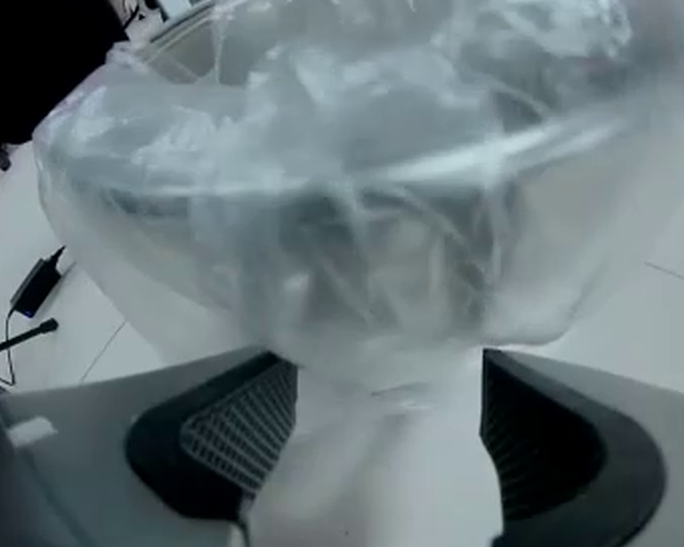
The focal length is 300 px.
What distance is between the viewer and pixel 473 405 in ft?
0.890

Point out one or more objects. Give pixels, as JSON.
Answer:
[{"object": "bag", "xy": [391, 99]}]

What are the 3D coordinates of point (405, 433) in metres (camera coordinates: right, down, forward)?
(0.056, 0.154, 0.280)

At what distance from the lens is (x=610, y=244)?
28.3cm

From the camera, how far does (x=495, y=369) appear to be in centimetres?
8.0

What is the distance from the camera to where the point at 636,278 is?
0.258 meters

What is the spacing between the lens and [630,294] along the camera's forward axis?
0.255m

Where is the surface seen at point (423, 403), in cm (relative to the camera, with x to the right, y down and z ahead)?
(7.5, 12.8, 28.6)

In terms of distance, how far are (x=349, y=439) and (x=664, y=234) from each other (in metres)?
0.449

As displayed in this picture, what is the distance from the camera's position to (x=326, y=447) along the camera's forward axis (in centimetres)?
29.5

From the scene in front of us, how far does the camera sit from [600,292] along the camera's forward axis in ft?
0.883

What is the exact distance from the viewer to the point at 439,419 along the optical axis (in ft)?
0.905
